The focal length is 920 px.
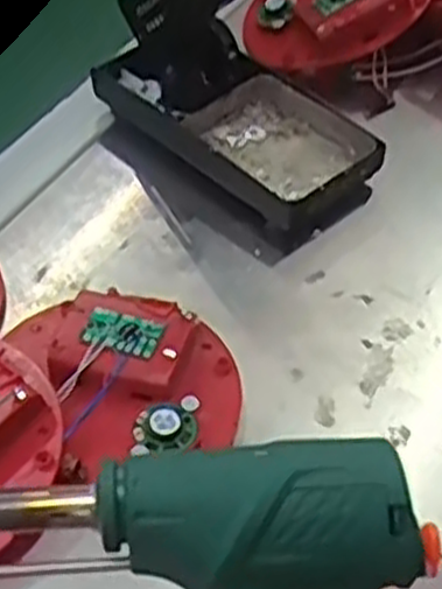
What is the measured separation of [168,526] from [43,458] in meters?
0.146

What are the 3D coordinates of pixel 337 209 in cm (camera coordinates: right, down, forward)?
(6.4, -4.6, 51.4)

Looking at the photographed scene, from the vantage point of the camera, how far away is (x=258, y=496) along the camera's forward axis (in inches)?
9.70

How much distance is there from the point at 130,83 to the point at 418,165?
0.184 meters

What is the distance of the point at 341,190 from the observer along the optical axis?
511mm

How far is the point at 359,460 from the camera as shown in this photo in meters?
0.253

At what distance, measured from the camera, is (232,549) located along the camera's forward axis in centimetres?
24.4

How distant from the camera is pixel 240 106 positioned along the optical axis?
1.866ft

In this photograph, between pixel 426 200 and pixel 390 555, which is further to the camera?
pixel 426 200

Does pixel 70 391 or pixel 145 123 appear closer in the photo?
pixel 70 391

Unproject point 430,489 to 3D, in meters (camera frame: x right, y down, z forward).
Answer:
(0.095, 0.087, 0.408)

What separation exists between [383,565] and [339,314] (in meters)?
0.229

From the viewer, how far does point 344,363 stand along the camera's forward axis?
445mm

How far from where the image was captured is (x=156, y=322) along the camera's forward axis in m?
0.432

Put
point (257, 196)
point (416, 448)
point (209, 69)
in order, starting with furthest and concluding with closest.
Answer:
point (209, 69) → point (257, 196) → point (416, 448)

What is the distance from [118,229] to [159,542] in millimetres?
286

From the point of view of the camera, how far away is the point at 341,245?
50.4 centimetres

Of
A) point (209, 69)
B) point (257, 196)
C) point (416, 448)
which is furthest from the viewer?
point (209, 69)

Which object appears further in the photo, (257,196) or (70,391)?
(257,196)

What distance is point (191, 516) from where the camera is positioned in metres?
0.246

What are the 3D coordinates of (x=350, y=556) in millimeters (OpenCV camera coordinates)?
(36, 72, 246)

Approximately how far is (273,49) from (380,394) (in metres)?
0.292
